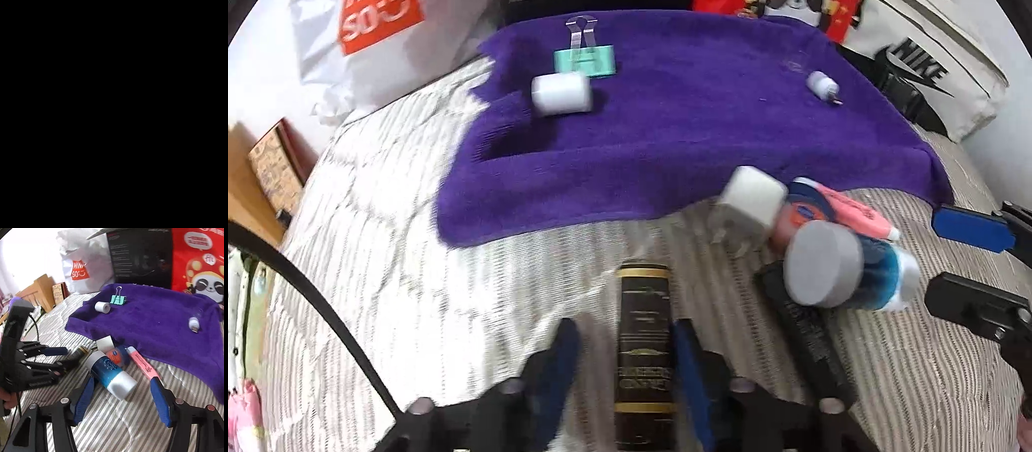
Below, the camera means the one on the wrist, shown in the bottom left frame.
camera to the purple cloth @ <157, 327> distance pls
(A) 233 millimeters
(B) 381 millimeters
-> (A) 233 millimeters
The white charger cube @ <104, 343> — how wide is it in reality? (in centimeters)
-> 2.8 centimeters
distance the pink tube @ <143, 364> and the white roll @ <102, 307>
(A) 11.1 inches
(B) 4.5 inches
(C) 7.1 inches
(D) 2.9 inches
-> (C) 7.1 inches
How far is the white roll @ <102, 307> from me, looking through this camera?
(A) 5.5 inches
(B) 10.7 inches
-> (B) 10.7 inches
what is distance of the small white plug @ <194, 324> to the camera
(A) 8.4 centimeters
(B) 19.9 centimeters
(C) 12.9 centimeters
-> (B) 19.9 centimeters
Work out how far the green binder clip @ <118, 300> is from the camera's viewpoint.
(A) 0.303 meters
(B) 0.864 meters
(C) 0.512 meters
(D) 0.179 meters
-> (A) 0.303 meters
